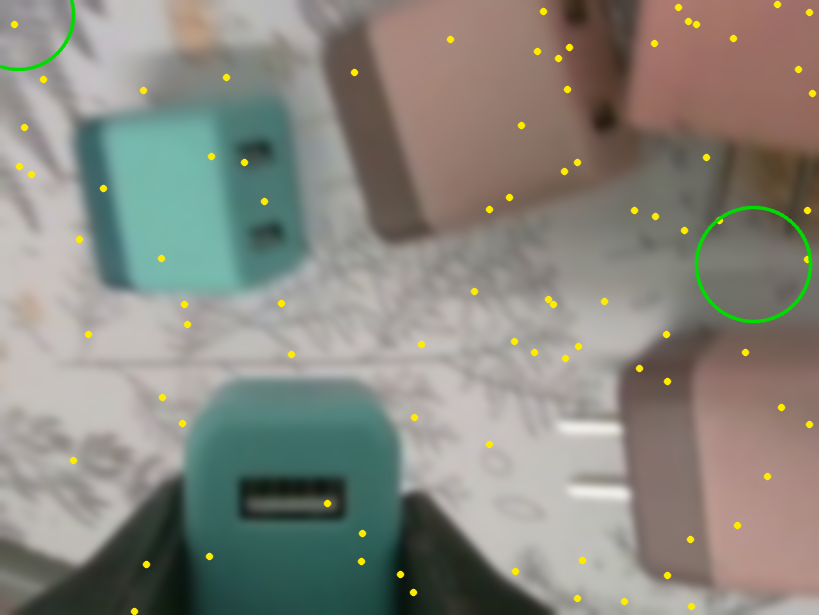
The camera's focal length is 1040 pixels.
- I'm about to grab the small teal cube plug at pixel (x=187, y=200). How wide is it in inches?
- About 1.9 in.
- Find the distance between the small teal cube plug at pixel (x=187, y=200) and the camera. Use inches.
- About 8.7 in.
